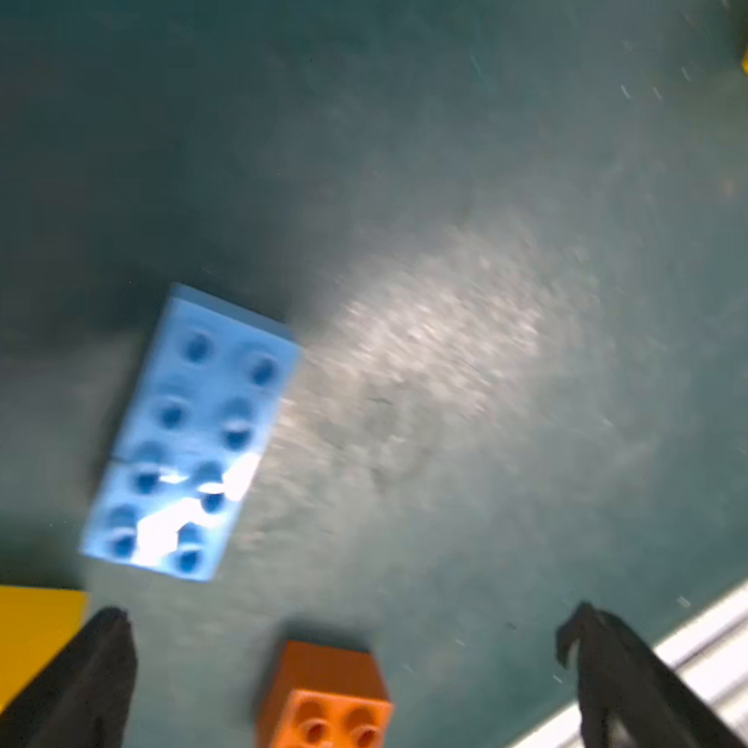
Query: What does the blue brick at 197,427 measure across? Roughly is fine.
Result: 0.03m
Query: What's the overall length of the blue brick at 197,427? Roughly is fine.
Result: 0.06m
